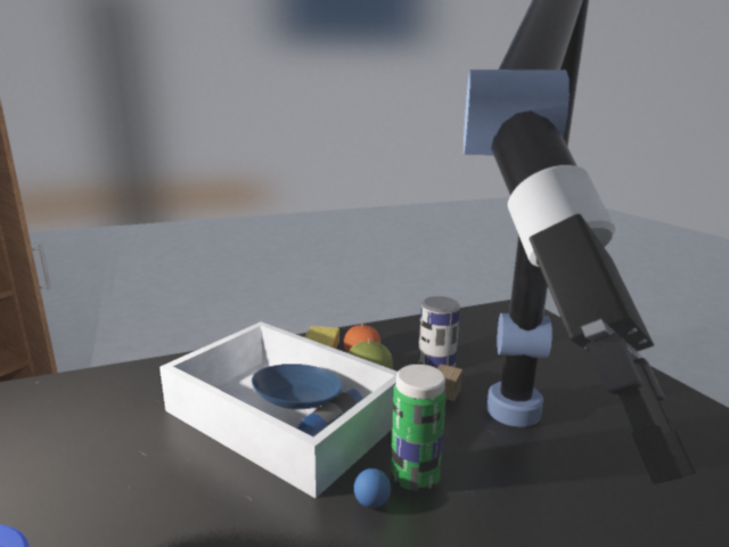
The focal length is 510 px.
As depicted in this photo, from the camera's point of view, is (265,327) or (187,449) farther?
(265,327)

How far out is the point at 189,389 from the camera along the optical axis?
0.723 metres

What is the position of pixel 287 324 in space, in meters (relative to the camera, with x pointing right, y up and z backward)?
(-0.416, -0.275, -2.780)

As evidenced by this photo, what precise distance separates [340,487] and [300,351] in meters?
0.266

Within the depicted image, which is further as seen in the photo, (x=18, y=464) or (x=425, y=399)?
(x=18, y=464)

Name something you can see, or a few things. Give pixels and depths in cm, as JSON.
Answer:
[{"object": "ball", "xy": [371, 488], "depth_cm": 58.3}, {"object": "jar", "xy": [418, 426], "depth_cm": 59.1}, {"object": "bowl", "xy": [296, 385], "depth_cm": 78.6}, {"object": "can", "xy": [439, 332], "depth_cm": 86.5}]

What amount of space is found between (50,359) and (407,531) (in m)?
1.474

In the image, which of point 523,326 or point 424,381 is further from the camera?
point 523,326

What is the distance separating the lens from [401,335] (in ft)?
3.393

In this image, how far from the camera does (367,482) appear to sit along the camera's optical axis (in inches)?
23.12

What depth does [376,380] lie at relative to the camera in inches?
30.15

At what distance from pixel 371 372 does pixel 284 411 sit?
0.147 m

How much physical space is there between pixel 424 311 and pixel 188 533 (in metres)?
0.480

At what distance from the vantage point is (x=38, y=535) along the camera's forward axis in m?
0.560

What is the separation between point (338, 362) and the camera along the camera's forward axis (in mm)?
804

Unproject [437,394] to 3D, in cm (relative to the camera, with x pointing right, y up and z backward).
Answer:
(8.4, -13.9, -58.7)

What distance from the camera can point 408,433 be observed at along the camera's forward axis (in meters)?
0.598

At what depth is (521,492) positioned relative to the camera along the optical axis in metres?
0.629
